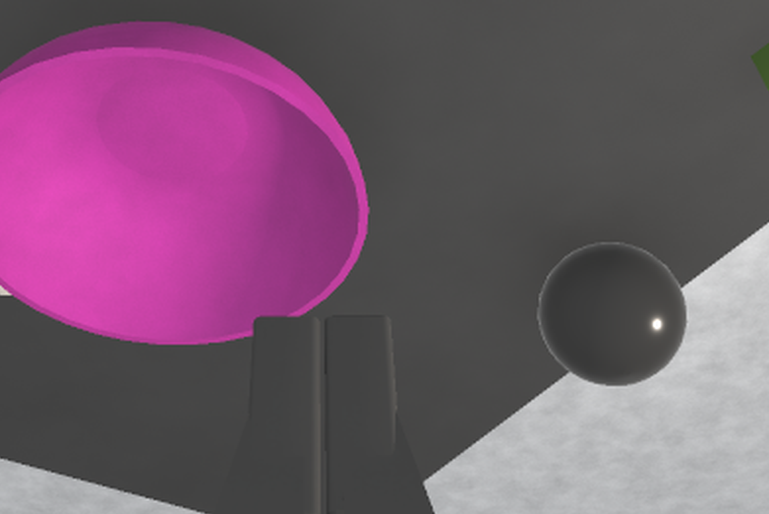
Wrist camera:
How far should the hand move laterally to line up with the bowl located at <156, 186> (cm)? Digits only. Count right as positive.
-6.1
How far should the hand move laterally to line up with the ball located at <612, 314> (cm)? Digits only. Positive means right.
+10.9
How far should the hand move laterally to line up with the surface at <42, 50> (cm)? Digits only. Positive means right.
-8.0
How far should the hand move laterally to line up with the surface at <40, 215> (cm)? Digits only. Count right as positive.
-10.1
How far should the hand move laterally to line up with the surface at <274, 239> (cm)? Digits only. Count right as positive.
-1.6
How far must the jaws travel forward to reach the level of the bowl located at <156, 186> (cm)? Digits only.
18.0
